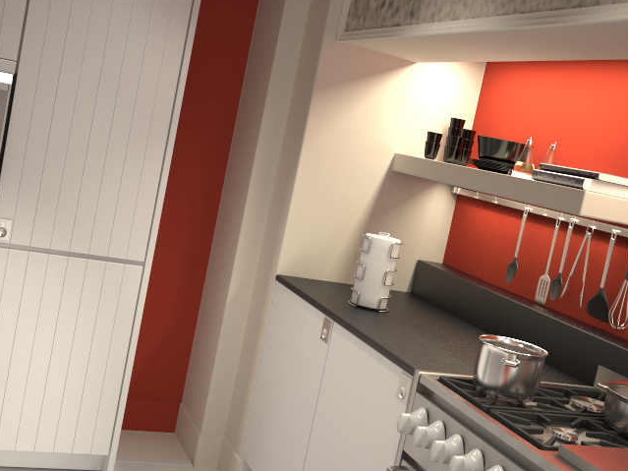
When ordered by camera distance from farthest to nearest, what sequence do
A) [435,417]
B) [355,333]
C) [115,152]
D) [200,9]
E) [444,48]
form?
[200,9] → [115,152] → [444,48] → [355,333] → [435,417]

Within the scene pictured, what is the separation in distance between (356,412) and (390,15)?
4.96 ft

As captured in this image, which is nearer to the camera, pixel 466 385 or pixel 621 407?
pixel 621 407

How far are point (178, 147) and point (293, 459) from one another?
1713mm

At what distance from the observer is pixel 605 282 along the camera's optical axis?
10.3 ft

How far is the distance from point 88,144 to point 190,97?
0.95 meters

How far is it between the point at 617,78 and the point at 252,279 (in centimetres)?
188

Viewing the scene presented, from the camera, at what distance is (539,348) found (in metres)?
2.58

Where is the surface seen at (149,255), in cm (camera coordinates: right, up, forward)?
(-69, -8, 366)

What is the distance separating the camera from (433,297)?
396cm

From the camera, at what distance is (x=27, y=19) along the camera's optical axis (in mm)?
3324

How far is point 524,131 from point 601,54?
105 centimetres

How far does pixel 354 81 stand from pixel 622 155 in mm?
1250

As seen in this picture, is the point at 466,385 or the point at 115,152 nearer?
the point at 466,385

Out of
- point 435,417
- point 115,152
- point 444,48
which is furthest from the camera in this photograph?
point 115,152

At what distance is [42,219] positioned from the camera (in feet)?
11.4

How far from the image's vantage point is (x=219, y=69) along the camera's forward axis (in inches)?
172

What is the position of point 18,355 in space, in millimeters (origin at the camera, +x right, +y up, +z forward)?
(-1195, -484, 3534)

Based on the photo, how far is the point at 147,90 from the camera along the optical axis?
3.53 metres

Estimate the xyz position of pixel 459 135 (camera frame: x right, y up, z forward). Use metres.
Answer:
(0.67, 0.46, 3.98)

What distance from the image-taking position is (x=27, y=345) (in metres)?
3.54

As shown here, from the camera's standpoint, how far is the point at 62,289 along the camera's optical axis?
355cm

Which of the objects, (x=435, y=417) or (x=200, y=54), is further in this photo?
(x=200, y=54)
